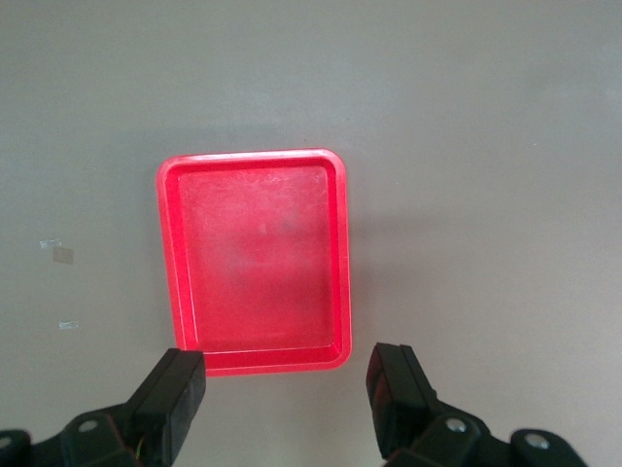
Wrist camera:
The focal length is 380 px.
[request] which one closer to camera, the spot at pixel <385, 357> or the table seen at <486, 146>?
[reply] the spot at pixel <385, 357>
[request] Is the red tray seen at <255, 261> located more distant from the camera compared to the spot at pixel <158, 393>? (yes/no)
[reply] yes
[request] Estimate how far from the lens the spot at pixel <415, 407> is.
[reply] 17.8 centimeters
[request] How far is it from the table seen at <486, 146> over to the red tray seen at <255, 261>?
[reply] 38.4 centimeters
[request] How far away from the viewer does the spot at pixel <407, 113> sit?
[reply] 54.0 centimeters
